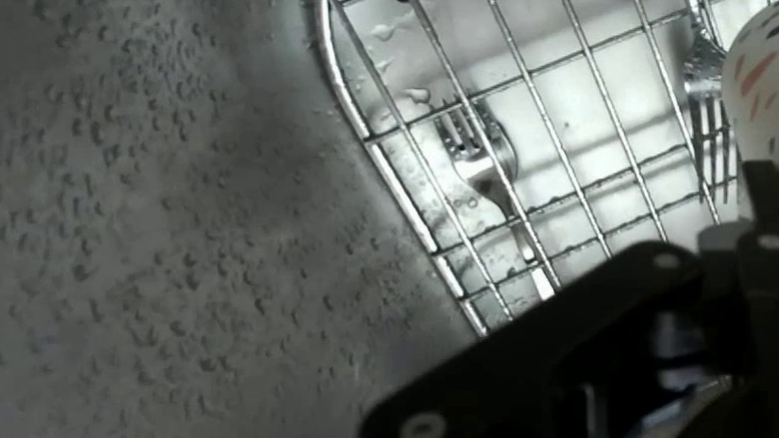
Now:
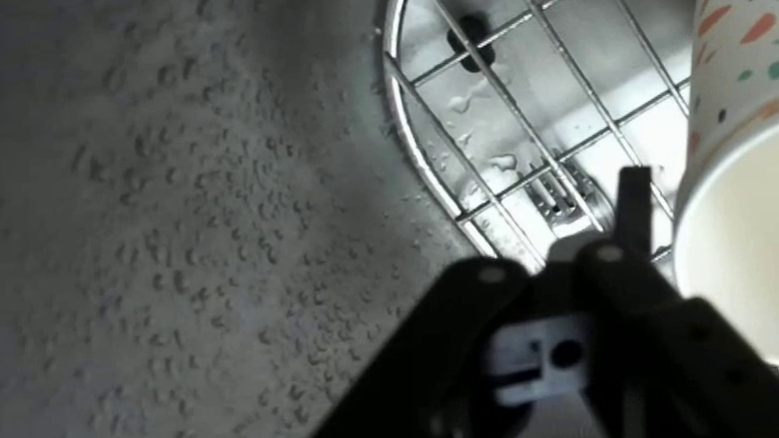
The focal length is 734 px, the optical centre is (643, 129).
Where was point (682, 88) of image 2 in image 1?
[596, 51]
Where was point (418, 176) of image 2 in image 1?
[332, 93]
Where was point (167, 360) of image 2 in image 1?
[76, 200]
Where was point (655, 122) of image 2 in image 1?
[565, 79]
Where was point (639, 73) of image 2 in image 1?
[557, 31]
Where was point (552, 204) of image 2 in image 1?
[458, 142]
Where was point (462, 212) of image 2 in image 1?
[370, 135]
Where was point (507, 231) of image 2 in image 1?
[411, 160]
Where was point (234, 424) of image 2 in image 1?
[130, 271]
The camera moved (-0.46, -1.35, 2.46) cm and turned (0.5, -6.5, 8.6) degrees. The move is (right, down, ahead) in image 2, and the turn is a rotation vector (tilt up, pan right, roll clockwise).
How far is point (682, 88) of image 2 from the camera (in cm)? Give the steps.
Match in image 1: (596, 51)
Lens distortion: small
Corrected for the turn = (596, 51) rotated by (-0.5, 6.5, -8.6) degrees = (668, 59)
Parallax in y = 59 - 88 = -29 px
Pixels from centre = 59 - 129 = -70 px
Depth = (focal length * move down - pixels from centre * move ahead) / parallax = (734 * (-1.35) - (-70) * 2.46) / (-29) = (-990.9 - (-172.2)) / (-29) = -818.7 / (-29) = 28.2 cm
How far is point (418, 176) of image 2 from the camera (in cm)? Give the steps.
Match in image 1: (332, 93)
Lens distortion: small
Corrected for the turn = (332, 93) rotated by (-0.5, 6.5, -8.6) degrees = (425, 140)
Parallax in y = 140 - 176 = -36 px
Pixels from centre = 140 - 129 = 11 px
Depth = (focal length * move down - pixels from centre * move ahead) / parallax = (734 * (-1.35) - 11 * 2.46) / (-36) = (-990.9 - 27.06) / (-36) = -1017.96 / (-36) = 28.3 cm
